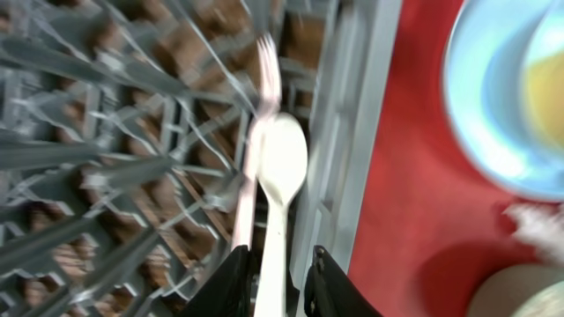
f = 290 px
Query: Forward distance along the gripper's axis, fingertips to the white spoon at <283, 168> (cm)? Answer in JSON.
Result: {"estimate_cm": 9.1}
